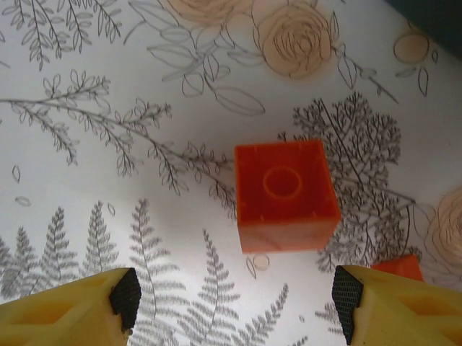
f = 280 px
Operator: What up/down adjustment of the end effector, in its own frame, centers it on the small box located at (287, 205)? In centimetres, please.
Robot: up: 2.4 centimeters
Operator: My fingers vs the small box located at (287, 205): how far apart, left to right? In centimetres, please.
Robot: right: 1.6 centimeters
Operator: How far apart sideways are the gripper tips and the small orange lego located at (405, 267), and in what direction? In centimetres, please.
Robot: right: 7.1 centimeters
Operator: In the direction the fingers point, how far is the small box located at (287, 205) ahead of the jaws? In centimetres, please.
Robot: around 0.7 centimeters
